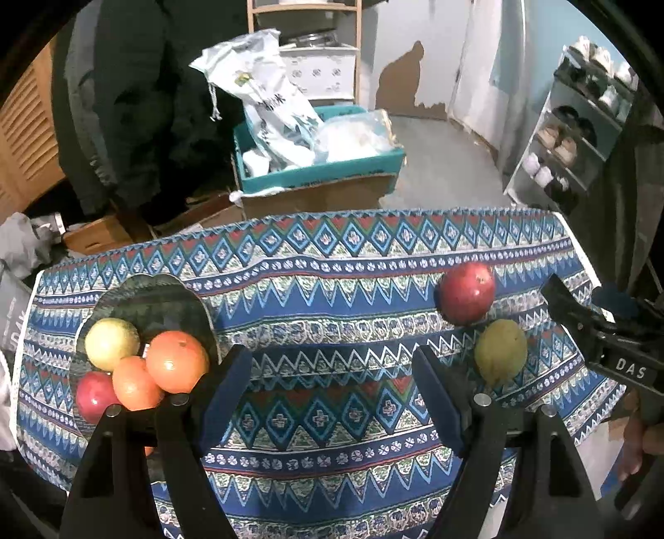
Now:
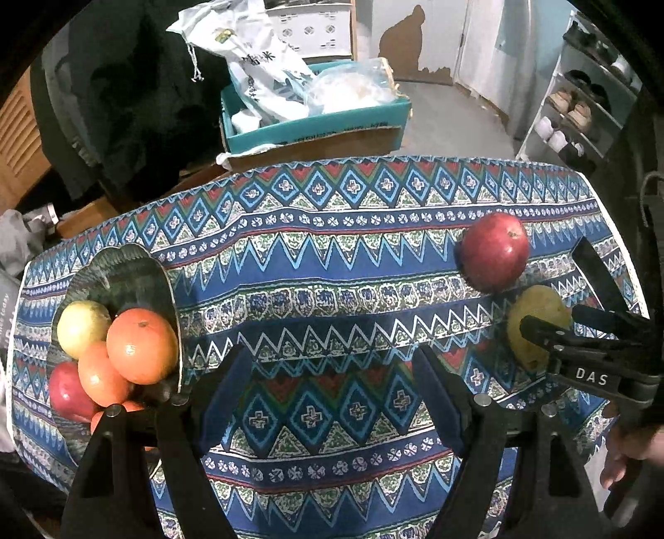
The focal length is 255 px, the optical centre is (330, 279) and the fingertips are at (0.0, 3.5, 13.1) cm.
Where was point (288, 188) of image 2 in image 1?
[301, 238]
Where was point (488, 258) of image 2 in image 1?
[459, 300]
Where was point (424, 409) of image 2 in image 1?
[407, 415]
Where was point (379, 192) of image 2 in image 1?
[374, 242]
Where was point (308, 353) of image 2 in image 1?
[318, 371]
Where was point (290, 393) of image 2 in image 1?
[305, 401]
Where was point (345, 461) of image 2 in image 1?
[346, 453]
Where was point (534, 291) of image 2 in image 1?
[498, 324]
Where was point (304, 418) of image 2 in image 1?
[315, 419]
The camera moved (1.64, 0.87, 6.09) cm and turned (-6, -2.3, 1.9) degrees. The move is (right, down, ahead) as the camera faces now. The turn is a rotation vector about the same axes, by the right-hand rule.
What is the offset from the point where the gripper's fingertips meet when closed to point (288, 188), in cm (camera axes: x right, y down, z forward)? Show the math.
In image 1: (301, 238)
Lens distortion: too large to triangulate
Depth by eye ≈ 23.9 cm
Right of the camera ≈ -4.1 cm
Down from the camera ≈ -9.0 cm
From the fingertips = (right, down, depth) - fingertips = (-4.1, -9.0, 23.9) - (0.0, 3.5, 13.1) = (-4.1, -12.5, 10.8) cm
Between the fingers? no
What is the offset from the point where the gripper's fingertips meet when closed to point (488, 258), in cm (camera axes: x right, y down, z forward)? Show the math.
In image 1: (459, 300)
Lens distortion: too large to triangulate
Depth by eye ≈ 18.7 cm
Right of the camera ≈ 13.5 cm
Down from the camera ≈ -1.8 cm
From the fingertips = (right, down, depth) - fingertips = (13.5, -1.8, 18.7) - (0.0, 3.5, 13.1) = (13.5, -5.3, 5.6) cm
Between the fingers? no
